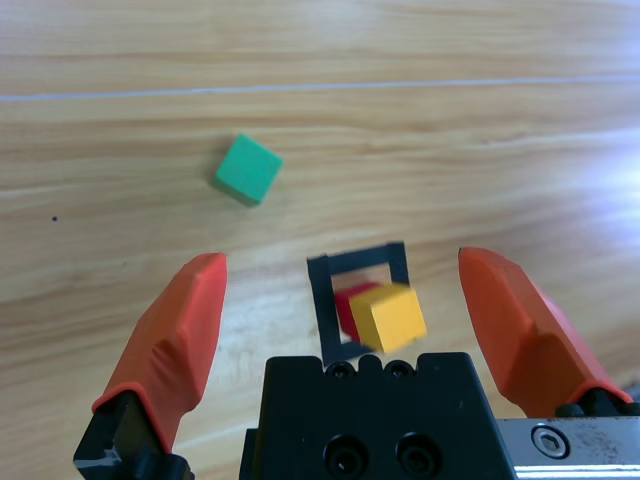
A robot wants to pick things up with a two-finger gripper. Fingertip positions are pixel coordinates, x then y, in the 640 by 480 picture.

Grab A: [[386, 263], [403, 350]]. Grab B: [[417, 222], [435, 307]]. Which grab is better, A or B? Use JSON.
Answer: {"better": "A", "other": "misses"}

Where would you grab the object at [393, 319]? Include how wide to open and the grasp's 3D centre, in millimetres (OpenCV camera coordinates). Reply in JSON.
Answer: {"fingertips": [[366, 358], [397, 272]], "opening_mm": 76, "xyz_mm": [52, 60, 326]}

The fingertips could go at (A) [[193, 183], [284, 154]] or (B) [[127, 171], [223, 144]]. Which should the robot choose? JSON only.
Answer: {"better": "A", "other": "finger_hits_object"}

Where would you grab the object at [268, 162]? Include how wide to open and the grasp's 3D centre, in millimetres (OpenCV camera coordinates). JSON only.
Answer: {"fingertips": [[210, 154], [275, 194]], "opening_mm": 61, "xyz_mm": [-62, -56, 325]}

